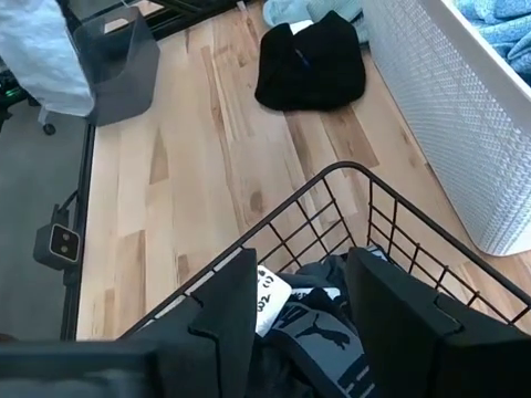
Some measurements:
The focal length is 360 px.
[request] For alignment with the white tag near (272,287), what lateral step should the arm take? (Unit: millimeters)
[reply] 12mm to the left.
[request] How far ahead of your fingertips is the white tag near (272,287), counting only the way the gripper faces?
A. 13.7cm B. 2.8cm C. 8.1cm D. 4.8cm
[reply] A. 13.7cm
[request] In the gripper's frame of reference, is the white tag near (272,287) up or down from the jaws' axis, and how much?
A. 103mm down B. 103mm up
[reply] A. 103mm down
